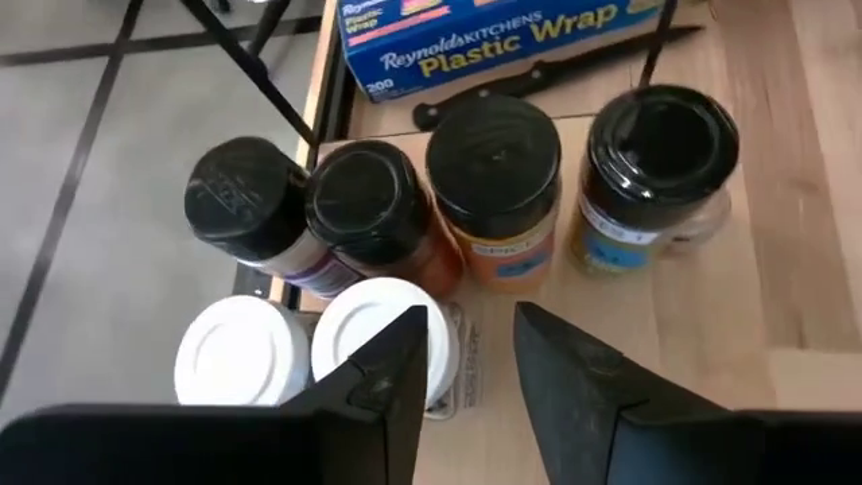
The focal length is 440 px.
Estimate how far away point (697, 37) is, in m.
0.308
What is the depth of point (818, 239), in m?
0.251
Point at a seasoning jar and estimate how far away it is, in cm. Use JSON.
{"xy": [494, 140], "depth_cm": 14.2}
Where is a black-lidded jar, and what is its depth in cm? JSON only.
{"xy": [663, 143], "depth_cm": 13.4}
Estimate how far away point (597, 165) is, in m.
0.139
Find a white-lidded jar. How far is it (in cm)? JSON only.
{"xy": [240, 365], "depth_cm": 13.9}
